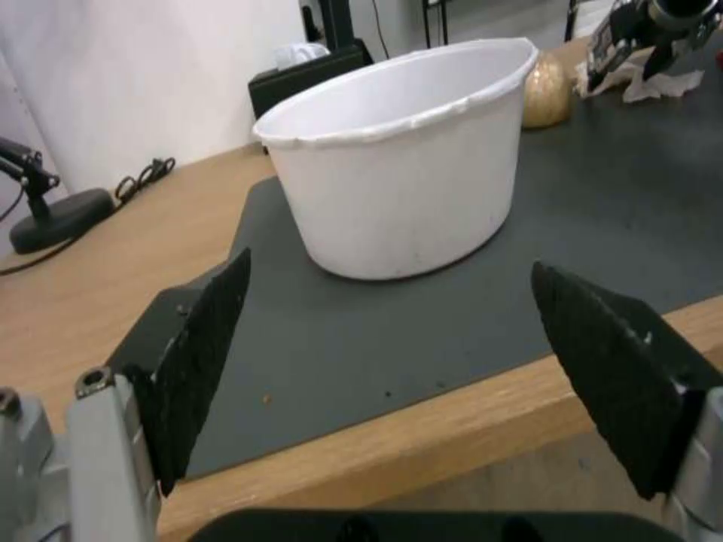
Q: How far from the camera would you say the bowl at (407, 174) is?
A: 22.1 cm.
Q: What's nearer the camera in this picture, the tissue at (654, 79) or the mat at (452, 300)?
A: The mat.
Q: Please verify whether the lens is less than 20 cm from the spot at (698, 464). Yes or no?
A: Yes.
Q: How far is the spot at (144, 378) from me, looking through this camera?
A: 7.7 cm.
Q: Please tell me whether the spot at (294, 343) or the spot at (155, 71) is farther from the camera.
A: The spot at (155, 71).
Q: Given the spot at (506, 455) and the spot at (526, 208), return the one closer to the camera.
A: The spot at (506, 455).
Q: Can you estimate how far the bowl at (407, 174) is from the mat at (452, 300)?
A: 6.9 cm.
